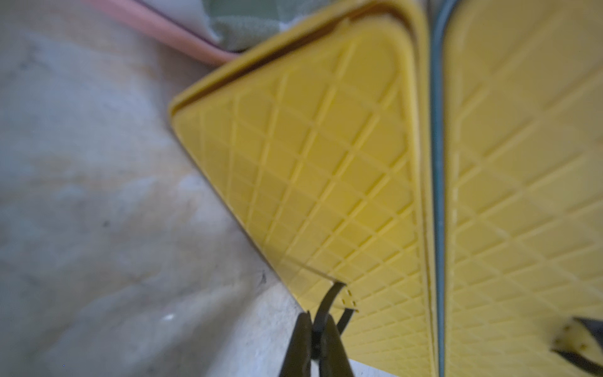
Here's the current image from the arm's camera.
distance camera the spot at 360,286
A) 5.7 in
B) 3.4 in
B) 3.4 in
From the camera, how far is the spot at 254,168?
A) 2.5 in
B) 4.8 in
A) 2.5 in
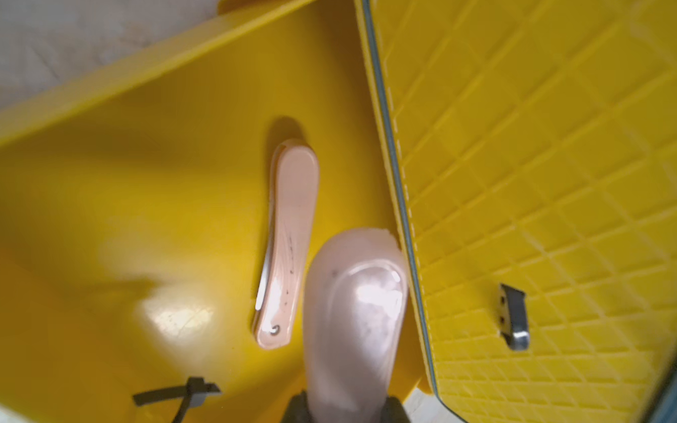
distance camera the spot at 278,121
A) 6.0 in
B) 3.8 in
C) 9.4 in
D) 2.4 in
A) 6.0 in
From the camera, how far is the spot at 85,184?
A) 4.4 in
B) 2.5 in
A) 4.4 in
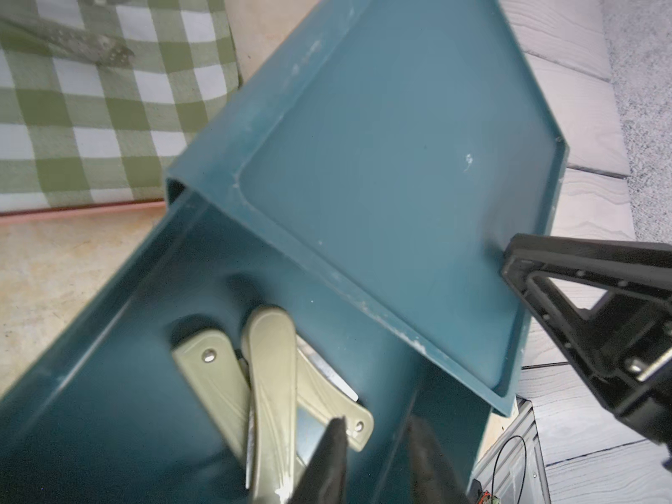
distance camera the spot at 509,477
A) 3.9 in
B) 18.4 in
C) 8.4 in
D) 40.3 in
B) 18.4 in
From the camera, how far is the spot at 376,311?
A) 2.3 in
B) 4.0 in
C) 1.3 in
B) 4.0 in
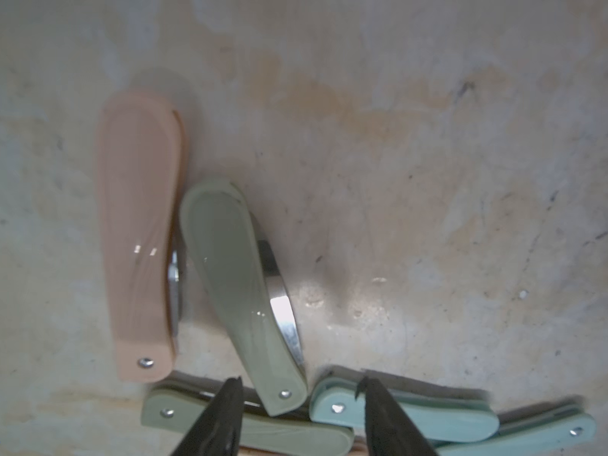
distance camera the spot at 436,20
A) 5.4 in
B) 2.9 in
B) 2.9 in
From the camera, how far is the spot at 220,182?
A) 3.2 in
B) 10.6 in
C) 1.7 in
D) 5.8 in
A) 3.2 in
